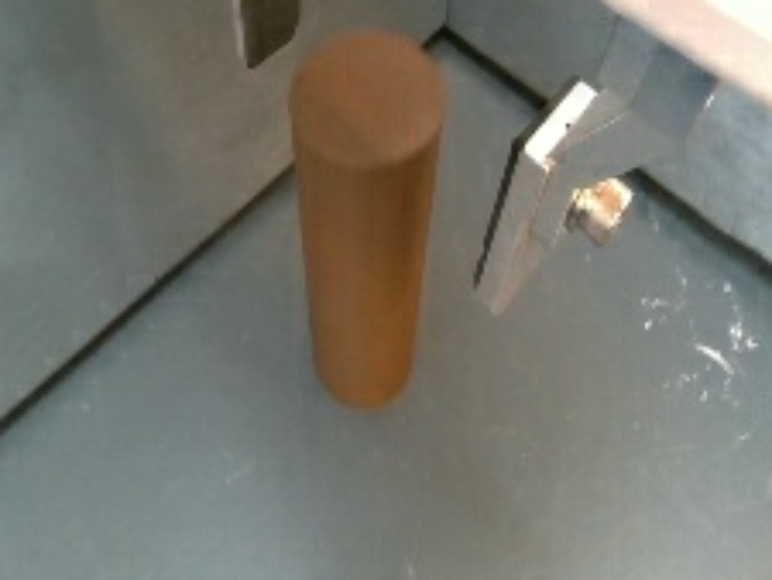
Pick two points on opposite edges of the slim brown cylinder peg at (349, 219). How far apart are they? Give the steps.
True size ≈ 3.4 cm
Edge pixels: (303, 219), (427, 219)
Apparent size = 427 - 303 = 124 px
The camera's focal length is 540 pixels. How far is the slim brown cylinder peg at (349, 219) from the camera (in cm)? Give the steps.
Depth = focal length * true size / apparent size = 540 * 3.4 / 124 = 14.8 cm
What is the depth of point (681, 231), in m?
0.242
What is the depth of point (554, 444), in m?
0.198
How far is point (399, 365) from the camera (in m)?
0.197
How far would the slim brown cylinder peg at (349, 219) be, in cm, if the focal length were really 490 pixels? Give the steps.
Depth = focal length * true size / apparent size = 490 * 3.4 / 124 = 13.4 cm
